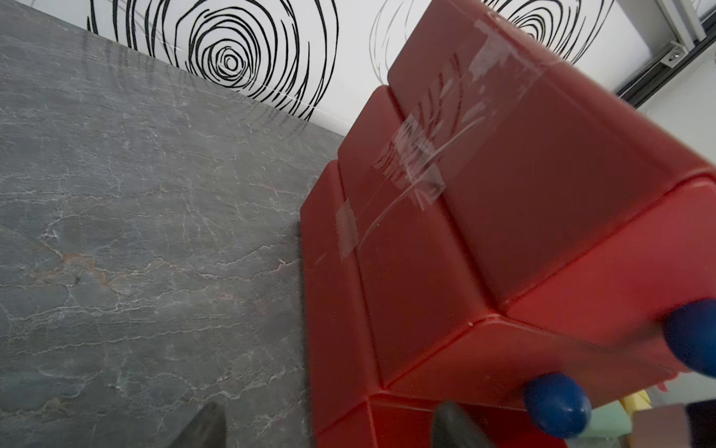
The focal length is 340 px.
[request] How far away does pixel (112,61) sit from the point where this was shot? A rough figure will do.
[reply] ~0.33 meters.
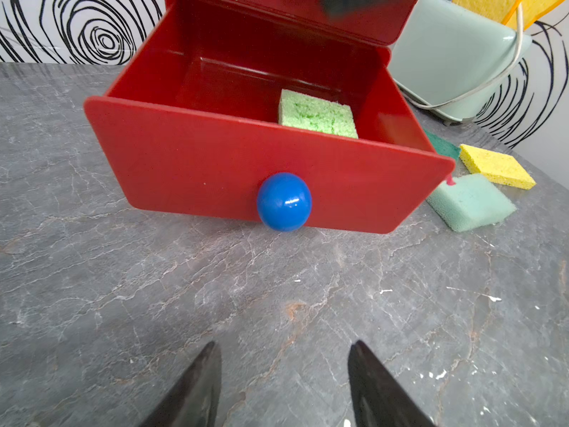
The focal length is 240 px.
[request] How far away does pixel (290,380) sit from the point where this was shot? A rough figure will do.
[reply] ~0.18 meters.
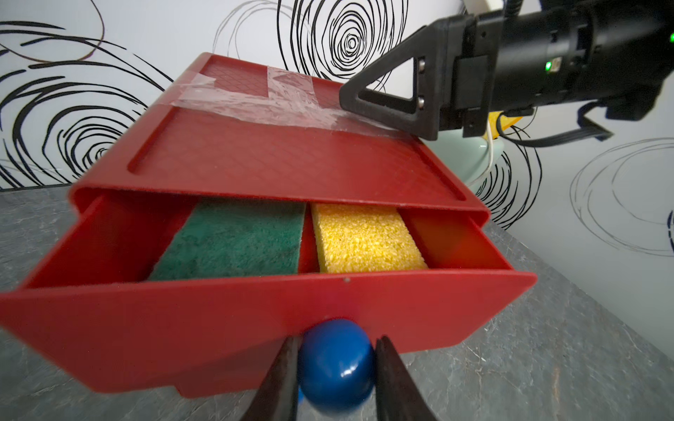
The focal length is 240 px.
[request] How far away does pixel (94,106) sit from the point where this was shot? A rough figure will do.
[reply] ~0.36 meters.
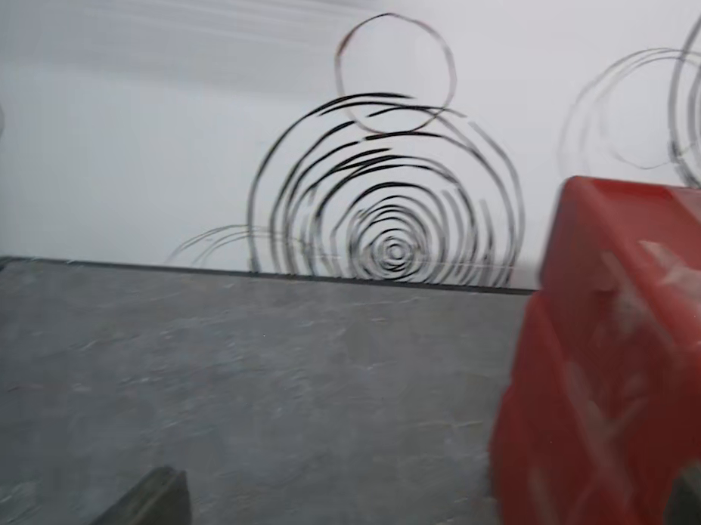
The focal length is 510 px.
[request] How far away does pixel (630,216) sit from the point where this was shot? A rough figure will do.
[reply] ~0.24 meters.
